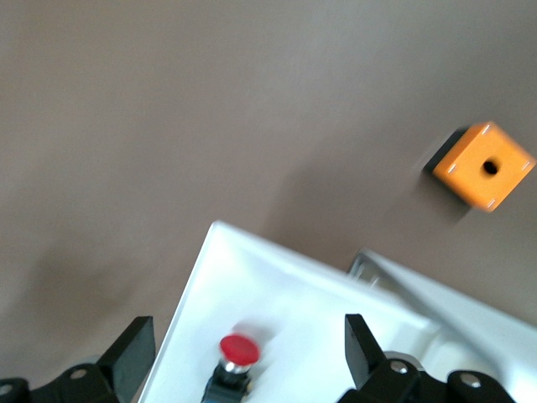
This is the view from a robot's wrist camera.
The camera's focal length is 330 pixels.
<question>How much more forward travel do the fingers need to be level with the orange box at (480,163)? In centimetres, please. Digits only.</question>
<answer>22.3</answer>
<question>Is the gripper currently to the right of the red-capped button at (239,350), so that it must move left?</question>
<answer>Yes</answer>
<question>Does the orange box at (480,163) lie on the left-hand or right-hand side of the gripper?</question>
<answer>right</answer>
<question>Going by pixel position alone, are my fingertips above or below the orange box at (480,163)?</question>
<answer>Below</answer>
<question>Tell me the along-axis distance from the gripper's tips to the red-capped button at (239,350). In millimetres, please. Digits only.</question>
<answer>115</answer>
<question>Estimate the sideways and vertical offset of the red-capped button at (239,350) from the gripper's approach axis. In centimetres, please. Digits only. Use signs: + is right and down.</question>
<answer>(-1.6, 8.6)</answer>
